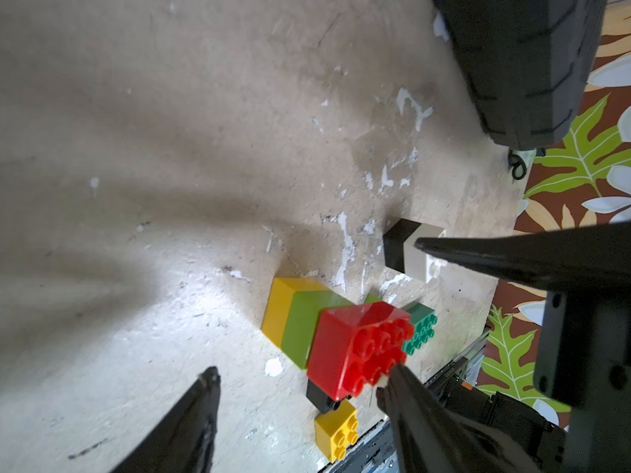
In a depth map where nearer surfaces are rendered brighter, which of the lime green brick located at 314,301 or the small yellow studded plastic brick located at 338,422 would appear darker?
the small yellow studded plastic brick
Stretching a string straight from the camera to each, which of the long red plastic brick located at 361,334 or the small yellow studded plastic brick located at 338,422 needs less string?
the long red plastic brick
